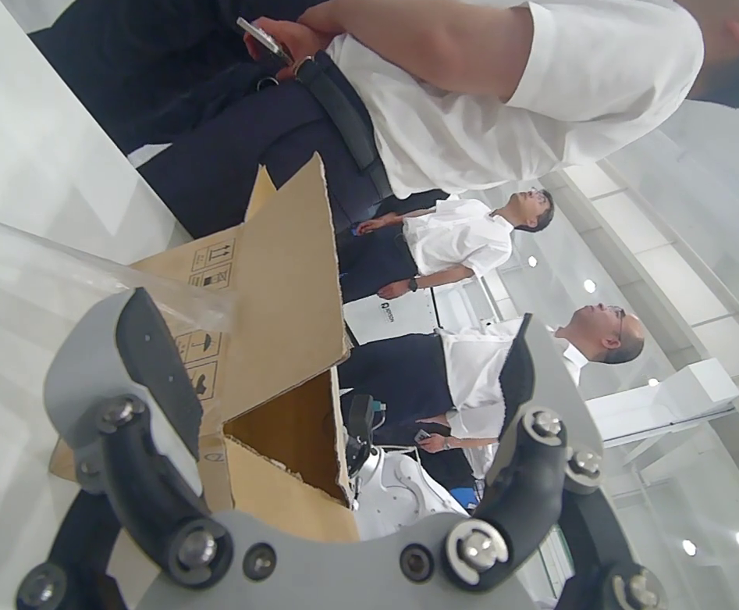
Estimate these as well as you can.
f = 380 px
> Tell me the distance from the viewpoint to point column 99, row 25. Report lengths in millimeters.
From the lens, point column 99, row 25 is about 589 mm away.
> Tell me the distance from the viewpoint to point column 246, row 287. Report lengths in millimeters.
From the lens, point column 246, row 287 is about 322 mm away.
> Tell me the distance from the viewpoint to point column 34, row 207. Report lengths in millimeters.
From the lens, point column 34, row 207 is about 317 mm away.
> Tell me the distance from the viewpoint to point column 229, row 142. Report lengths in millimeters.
From the lens, point column 229, row 142 is about 569 mm away.
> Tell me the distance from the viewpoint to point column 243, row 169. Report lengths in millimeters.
From the lens, point column 243, row 169 is about 577 mm away.
